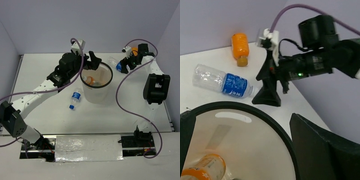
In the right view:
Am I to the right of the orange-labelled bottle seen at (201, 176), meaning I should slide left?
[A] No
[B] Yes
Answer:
B
